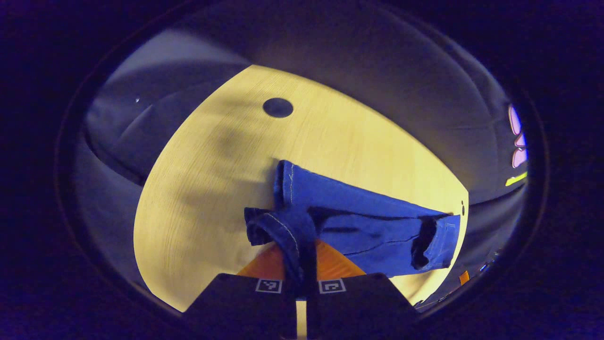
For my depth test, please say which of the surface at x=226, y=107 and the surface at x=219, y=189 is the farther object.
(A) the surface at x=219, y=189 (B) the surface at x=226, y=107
B
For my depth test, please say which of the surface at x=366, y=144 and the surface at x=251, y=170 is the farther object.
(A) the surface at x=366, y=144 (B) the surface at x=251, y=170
A
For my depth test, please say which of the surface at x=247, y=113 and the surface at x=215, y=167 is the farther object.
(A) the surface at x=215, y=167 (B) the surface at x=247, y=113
B
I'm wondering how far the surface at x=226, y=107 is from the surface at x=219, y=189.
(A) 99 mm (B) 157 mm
B
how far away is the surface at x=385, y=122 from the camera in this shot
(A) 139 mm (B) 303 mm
B
